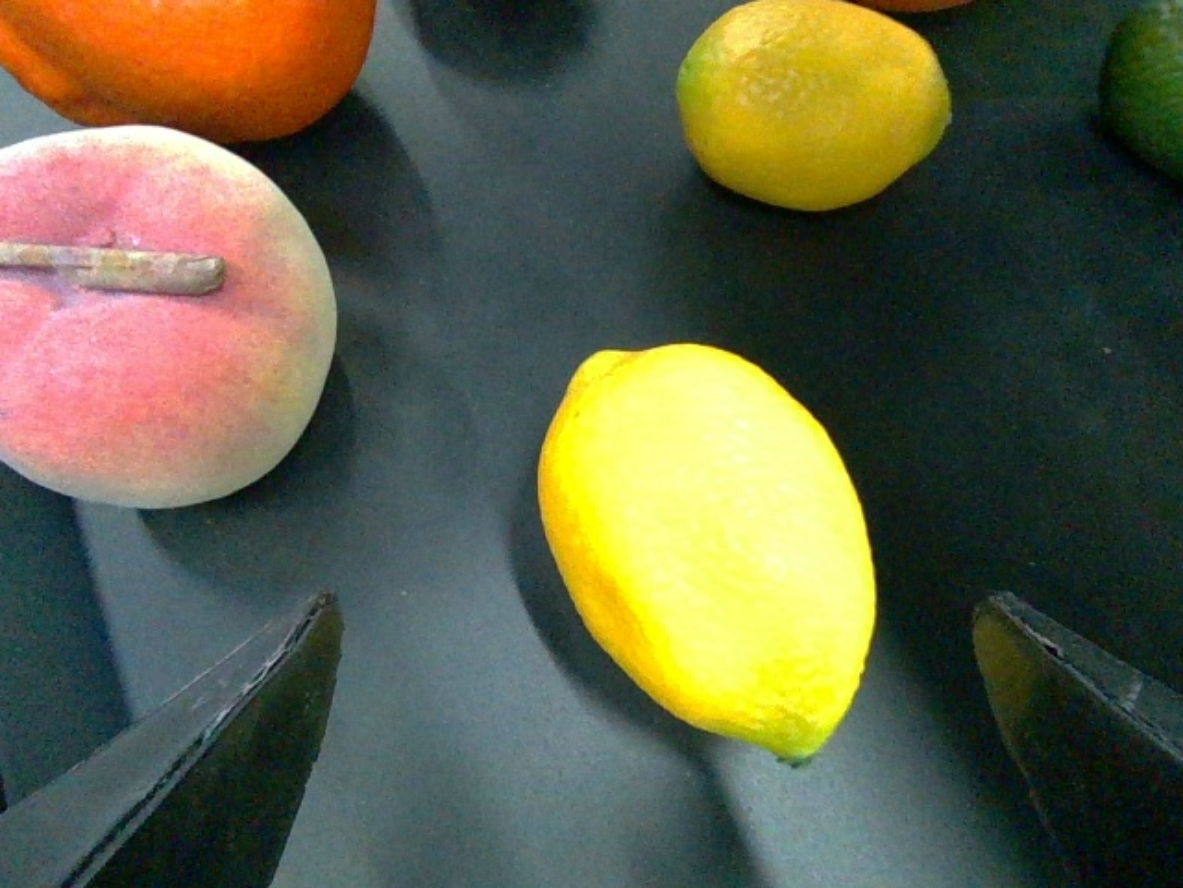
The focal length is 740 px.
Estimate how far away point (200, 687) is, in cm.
7.7
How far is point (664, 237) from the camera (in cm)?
22.6
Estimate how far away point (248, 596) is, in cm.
17.5
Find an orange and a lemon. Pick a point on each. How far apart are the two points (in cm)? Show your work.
Orange: at (211, 69), depth: about 17.8 cm
Lemon: at (705, 526), depth: about 13.6 cm
Gap across the image: about 15.6 cm
Depth gap = 17.8 - 13.6 = 4.2 cm
Distance = sqrt(gap across the image^2 + depth gap^2) = sqrt(15.6^2 + 4.2^2) = 16.2 cm
